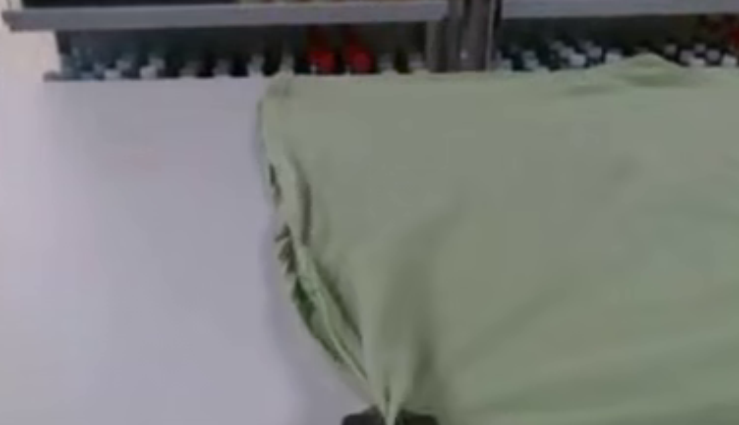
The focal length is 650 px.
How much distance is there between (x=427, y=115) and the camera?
0.514 m

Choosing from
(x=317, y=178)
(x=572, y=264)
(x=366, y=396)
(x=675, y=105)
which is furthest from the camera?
(x=675, y=105)

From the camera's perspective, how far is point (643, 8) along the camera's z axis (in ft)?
4.633

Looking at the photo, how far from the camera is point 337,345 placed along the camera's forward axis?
263mm

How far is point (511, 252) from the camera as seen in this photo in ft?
1.084

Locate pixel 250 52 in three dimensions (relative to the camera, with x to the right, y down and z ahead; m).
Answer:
(-0.290, -0.384, 1.598)

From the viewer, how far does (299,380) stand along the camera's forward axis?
0.251m

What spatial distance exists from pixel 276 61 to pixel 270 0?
19.6 centimetres

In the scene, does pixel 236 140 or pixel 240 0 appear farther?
pixel 240 0

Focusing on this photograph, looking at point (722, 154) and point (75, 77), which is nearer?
point (722, 154)

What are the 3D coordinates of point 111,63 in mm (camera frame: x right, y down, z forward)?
(-582, -331, 1468)

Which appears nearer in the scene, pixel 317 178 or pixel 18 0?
pixel 317 178

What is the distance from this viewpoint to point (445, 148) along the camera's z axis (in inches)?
17.80

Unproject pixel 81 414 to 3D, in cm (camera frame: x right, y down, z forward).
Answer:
(-10.7, 7.5, 23.2)

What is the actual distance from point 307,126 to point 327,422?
0.938 feet

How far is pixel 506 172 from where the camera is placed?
419mm

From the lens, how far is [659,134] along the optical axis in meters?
0.482

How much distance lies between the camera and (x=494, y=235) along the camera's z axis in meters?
0.346

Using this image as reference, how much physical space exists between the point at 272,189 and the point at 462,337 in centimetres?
16.6

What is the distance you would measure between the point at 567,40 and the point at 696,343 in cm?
147.4

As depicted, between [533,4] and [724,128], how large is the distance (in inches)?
37.60

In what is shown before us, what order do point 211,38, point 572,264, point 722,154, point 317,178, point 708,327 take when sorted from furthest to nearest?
point 211,38 > point 722,154 > point 317,178 > point 572,264 > point 708,327

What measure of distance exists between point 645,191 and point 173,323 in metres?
0.284
